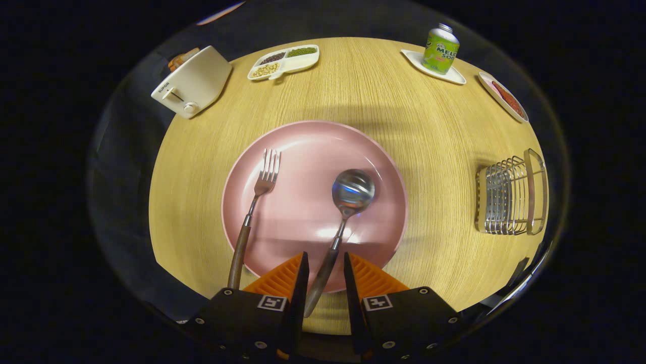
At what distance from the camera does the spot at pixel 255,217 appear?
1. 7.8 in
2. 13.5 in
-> 1
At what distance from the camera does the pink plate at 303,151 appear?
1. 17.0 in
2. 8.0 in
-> 2
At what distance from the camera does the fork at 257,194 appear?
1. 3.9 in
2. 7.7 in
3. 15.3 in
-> 2
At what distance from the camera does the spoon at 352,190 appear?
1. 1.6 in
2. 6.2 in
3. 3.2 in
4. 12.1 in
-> 2
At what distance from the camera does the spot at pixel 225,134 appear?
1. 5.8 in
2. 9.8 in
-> 2
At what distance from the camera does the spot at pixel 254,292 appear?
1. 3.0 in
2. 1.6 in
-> 1
